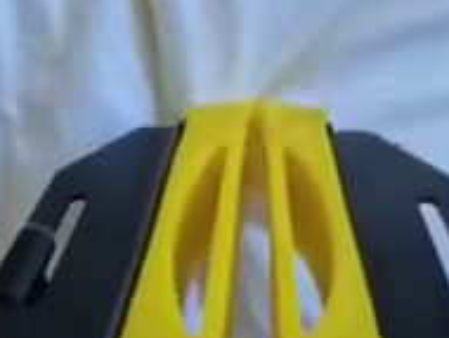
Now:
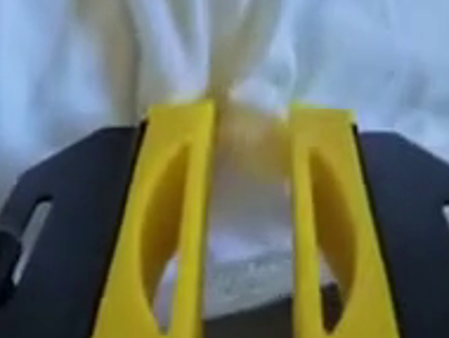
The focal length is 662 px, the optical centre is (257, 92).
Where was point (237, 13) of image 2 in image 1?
hidden
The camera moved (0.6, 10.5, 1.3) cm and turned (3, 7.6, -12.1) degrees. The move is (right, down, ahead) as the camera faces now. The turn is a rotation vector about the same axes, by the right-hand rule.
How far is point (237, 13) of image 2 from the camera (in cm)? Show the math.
Match in image 1: hidden, so can't triangulate
Estimated depth: about 17.6 cm
